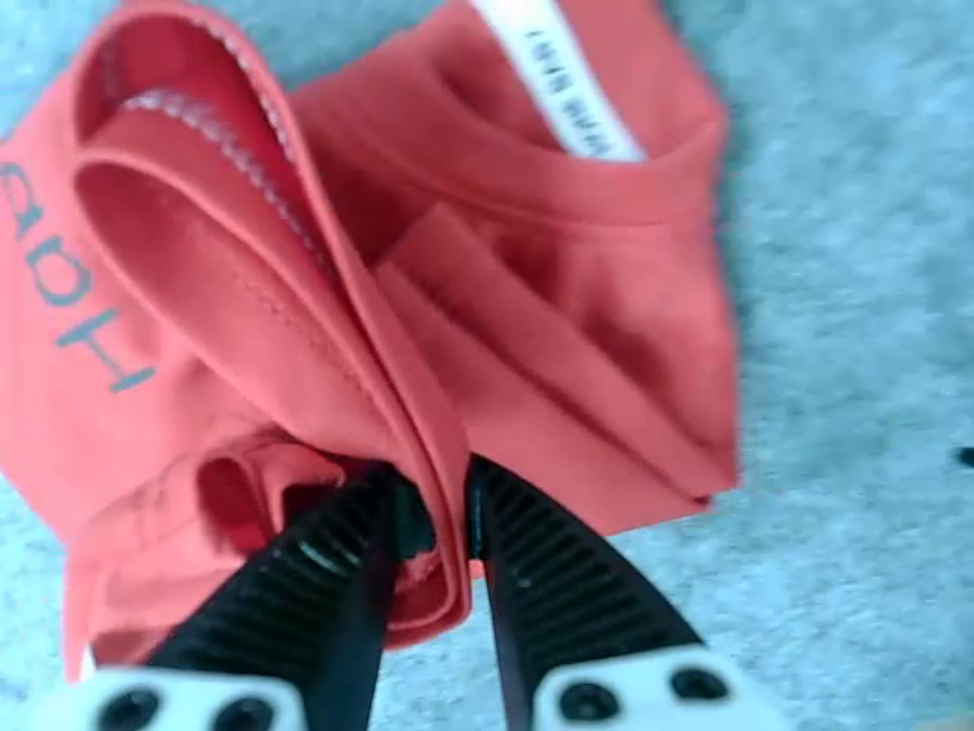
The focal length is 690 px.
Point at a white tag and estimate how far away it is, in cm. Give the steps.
Pixel: (533, 29)
Opposite edges: (533, 95), (586, 62)
Size in pixels = √((586 - 533)² + (95 - 62)²) = 62 px
True size ≈ 1.3 cm
Distance from the camera = focal length · true size / size in pixels = 690 · 1.3 / 62 = 14.5 cm
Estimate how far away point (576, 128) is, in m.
0.153
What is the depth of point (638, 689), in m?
0.074
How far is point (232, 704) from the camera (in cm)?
7.2
